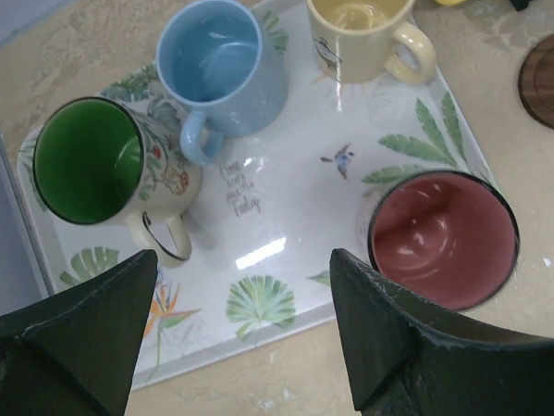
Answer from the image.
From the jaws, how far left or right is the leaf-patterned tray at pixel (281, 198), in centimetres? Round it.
From here, 3 centimetres right.

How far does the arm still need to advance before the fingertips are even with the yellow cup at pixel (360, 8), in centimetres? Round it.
27 centimetres ahead.

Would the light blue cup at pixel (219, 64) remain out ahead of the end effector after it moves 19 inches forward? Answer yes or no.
no

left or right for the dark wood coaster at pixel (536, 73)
I'd say right.

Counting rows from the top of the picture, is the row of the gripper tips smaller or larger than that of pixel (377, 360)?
The row number is smaller for the gripper tips.

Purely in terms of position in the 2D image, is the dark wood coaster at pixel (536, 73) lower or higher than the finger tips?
In the 2D image, the dark wood coaster at pixel (536, 73) appears higher than the finger tips.

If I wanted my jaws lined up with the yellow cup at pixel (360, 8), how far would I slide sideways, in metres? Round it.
Best guess: 0.10 metres right.

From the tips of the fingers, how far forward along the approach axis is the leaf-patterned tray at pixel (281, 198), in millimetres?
156 millimetres from the fingertips.

